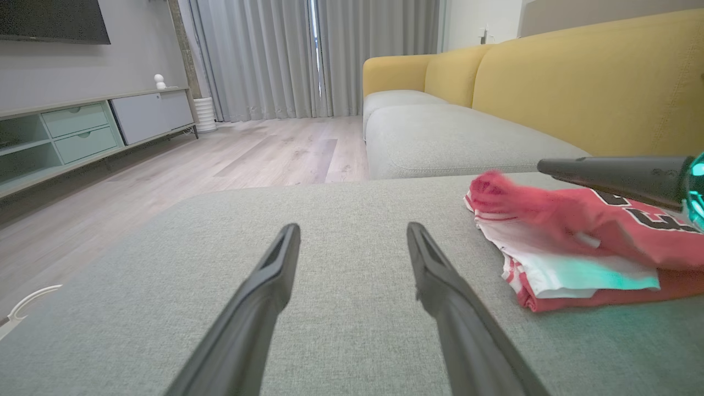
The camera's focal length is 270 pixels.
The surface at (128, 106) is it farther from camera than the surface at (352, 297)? yes
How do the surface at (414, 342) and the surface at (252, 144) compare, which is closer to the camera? the surface at (414, 342)
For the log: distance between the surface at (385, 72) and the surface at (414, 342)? 2.81 meters
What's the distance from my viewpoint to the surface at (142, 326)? 0.21 meters
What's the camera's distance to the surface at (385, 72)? 2.59 meters
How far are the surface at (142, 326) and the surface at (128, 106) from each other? 2.32 meters
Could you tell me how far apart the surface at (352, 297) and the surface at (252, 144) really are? 2.41 meters
